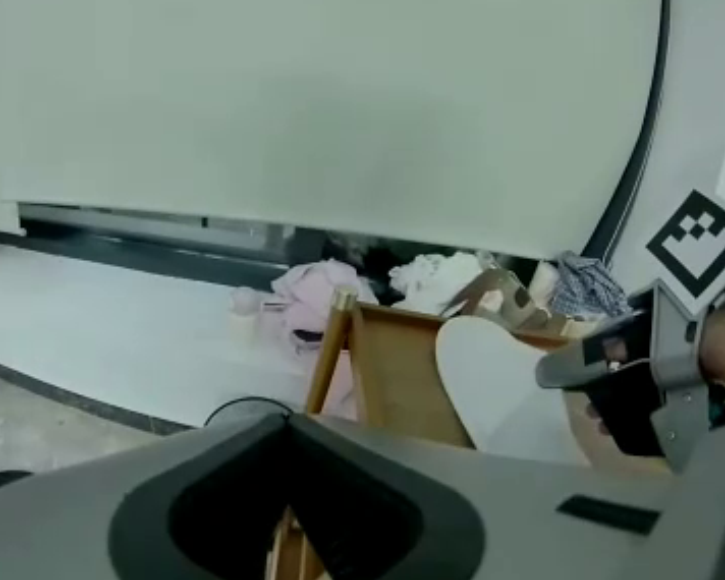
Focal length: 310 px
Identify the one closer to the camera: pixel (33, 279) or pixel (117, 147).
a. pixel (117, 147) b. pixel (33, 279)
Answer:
a.
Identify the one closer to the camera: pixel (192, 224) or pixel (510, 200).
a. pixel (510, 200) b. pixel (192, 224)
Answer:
a.
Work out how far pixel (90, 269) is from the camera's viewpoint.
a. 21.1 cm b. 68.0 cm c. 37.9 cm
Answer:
b.
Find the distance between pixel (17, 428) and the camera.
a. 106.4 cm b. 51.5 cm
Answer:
b.
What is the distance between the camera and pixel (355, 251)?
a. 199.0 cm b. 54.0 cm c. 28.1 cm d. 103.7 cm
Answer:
d.
